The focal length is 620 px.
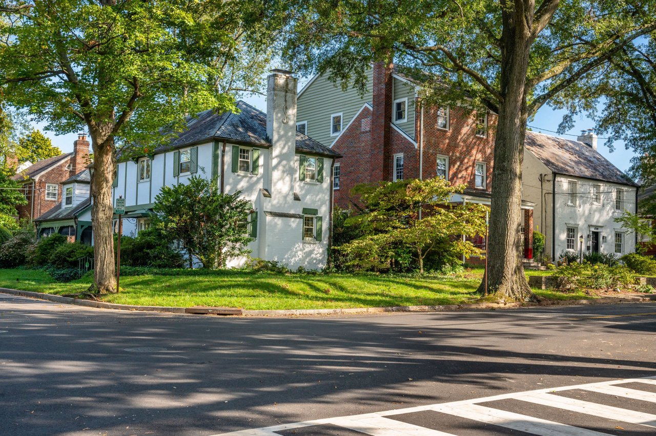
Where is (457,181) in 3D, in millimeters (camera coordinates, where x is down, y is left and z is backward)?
(-2176, -7632, -36656)

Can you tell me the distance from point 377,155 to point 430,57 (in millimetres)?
13521

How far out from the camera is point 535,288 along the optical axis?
25.6m

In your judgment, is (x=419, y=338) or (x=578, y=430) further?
(x=419, y=338)

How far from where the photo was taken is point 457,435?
5.39 m

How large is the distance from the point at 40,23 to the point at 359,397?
15111 millimetres

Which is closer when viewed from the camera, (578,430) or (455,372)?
(578,430)

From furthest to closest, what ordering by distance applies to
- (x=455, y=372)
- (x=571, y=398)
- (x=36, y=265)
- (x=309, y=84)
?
(x=309, y=84) → (x=36, y=265) → (x=455, y=372) → (x=571, y=398)

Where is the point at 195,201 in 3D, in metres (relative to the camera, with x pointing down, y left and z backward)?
(-0.73, 5.72, -26.75)

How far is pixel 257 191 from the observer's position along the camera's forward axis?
1222 inches

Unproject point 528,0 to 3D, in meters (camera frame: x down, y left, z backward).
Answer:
(-7.16, -6.58, -20.44)

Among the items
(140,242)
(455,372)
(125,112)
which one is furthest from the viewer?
(140,242)

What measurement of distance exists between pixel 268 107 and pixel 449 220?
11074 mm

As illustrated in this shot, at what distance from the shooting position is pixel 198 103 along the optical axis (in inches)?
745

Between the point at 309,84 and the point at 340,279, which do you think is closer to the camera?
the point at 340,279

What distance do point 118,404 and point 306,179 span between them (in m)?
27.1

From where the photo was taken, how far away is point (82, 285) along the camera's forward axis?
72.5 ft

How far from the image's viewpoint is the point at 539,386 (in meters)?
7.75

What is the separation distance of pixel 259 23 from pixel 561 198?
93.7 ft

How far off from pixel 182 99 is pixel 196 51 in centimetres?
255

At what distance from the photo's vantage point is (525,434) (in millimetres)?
5453

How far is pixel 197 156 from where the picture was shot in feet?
101

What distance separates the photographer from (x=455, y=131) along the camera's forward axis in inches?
1451
